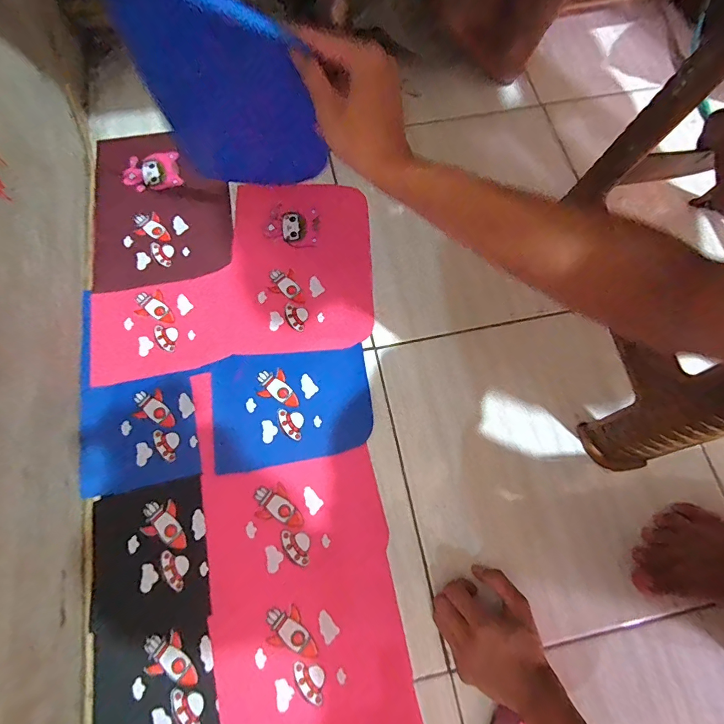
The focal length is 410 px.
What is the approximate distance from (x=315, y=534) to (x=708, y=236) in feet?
2.391

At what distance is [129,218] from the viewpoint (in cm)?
66.2

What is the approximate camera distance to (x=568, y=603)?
498 millimetres

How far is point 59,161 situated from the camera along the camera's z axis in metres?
0.618

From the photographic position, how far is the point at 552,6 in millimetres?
578

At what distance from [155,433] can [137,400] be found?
53 mm

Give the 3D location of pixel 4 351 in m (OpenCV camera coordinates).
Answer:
(-0.387, -0.012, 0.445)

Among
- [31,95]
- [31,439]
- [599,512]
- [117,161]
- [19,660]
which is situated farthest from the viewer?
[117,161]

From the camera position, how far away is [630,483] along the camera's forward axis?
0.542 meters

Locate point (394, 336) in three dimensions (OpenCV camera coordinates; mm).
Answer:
(48, -37, 604)

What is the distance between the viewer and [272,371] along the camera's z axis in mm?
585

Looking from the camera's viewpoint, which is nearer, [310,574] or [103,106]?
[310,574]

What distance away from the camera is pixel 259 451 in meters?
0.549

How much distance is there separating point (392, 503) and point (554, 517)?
206mm

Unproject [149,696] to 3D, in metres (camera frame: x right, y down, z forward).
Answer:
(-0.245, 0.384, 0.473)

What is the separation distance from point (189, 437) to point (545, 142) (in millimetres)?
740

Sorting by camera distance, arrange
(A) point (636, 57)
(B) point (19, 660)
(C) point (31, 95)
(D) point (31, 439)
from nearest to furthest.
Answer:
(B) point (19, 660) → (D) point (31, 439) → (C) point (31, 95) → (A) point (636, 57)

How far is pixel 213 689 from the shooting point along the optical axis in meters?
0.477

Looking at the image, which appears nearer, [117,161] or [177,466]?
[177,466]

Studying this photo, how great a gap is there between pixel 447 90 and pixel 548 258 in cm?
57.6

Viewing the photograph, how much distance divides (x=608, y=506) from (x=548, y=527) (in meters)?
0.086

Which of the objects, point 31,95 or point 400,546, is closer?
point 400,546

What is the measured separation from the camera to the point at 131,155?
0.718 meters
